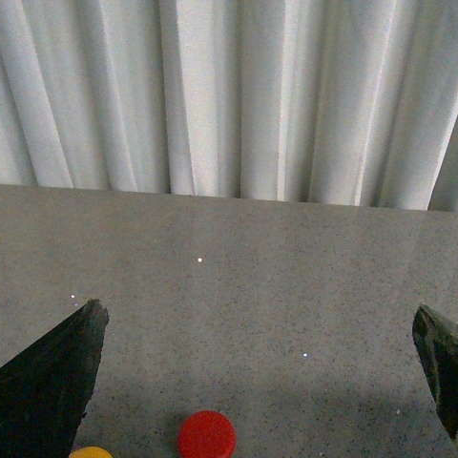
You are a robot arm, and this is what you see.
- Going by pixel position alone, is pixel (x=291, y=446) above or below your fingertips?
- below
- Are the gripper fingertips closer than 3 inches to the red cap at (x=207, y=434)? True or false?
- false
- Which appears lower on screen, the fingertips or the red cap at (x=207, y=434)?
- the red cap at (x=207, y=434)
